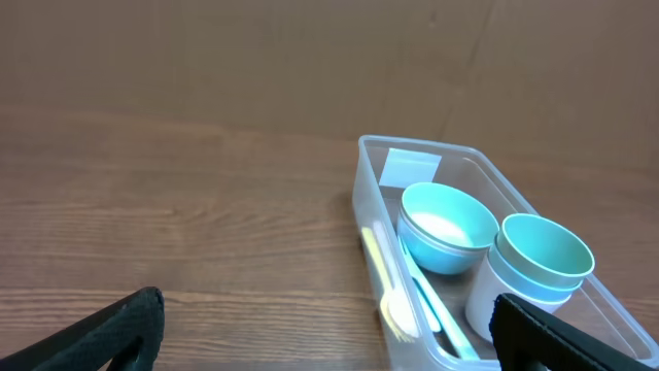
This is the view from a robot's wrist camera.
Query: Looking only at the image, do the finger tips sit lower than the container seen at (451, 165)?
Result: yes
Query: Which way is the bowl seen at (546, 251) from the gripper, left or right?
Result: right
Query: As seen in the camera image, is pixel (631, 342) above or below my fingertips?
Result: below
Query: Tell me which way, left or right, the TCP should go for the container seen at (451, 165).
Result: right
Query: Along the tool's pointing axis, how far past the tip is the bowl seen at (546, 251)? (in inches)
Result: 8
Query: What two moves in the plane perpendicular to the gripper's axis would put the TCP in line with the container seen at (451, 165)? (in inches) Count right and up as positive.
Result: (7, -5)
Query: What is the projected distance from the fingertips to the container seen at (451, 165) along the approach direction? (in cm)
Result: 38
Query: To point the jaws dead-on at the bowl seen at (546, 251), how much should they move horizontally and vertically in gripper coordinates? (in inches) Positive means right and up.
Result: (8, -5)
